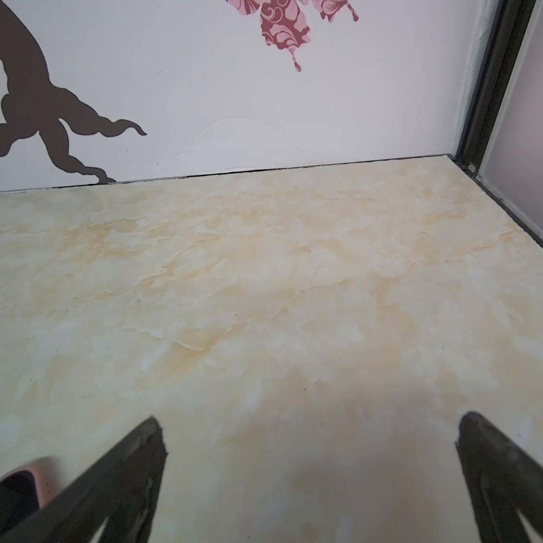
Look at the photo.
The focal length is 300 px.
the pink-rimmed phone located at [7, 493] horizontal offset from tool tip	left 15.5 centimetres
TCP advance needed to reach the pink-rimmed phone located at [7, 493]	2.9 centimetres
Cam-frame gripper up/down to face the pink-rimmed phone located at [7, 493]	down
